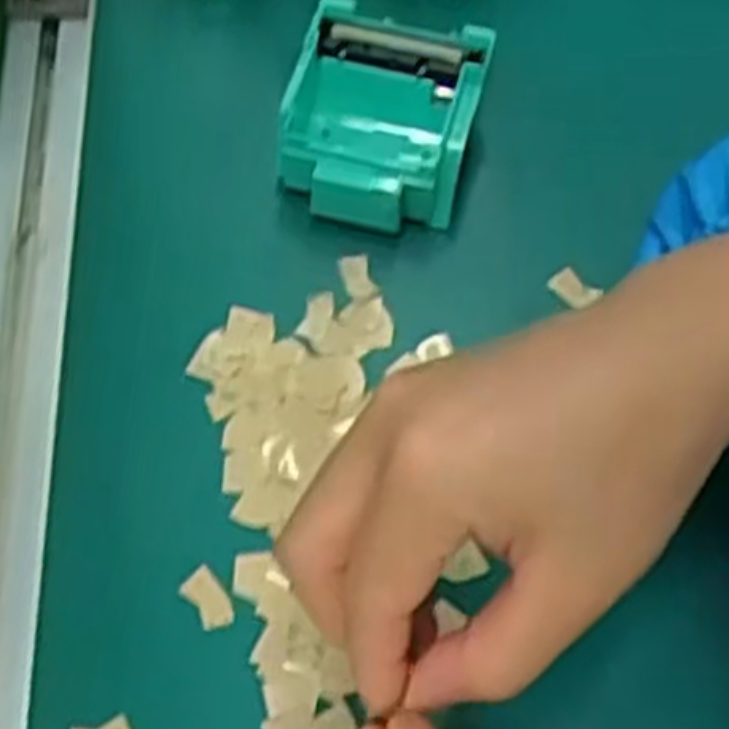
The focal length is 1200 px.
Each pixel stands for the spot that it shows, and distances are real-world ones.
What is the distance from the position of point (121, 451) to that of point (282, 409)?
2.33 inches

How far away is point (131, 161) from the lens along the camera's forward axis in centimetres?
48.1

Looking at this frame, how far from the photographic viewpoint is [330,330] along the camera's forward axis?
45.2 cm

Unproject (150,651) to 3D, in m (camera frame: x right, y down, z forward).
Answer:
(-0.071, 0.095, 0.404)

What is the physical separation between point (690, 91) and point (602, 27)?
0.068 m

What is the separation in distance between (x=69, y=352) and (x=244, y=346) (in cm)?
6.5

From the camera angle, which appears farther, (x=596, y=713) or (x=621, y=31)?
(x=621, y=31)

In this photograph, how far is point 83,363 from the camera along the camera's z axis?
44.4cm

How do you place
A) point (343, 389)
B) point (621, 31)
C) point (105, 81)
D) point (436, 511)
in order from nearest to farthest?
point (436, 511)
point (343, 389)
point (105, 81)
point (621, 31)

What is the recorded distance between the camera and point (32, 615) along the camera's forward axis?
407 mm

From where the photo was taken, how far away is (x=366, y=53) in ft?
1.532

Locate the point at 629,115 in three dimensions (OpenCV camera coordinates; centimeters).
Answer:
(13.8, -13.0, 62.4)

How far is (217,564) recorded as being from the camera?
1.370 feet

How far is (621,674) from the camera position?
415 mm

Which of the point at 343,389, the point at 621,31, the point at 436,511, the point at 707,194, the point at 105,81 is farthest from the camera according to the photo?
the point at 621,31

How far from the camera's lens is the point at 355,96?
18.52 inches

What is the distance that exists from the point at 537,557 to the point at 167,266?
22.4cm

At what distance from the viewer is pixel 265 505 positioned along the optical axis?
42.3cm

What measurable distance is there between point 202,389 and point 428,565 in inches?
6.59

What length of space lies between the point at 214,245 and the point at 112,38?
0.104m

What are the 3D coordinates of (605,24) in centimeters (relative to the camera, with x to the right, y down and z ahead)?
(11.6, -16.3, 57.1)

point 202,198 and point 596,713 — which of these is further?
point 202,198

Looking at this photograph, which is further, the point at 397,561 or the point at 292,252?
the point at 292,252
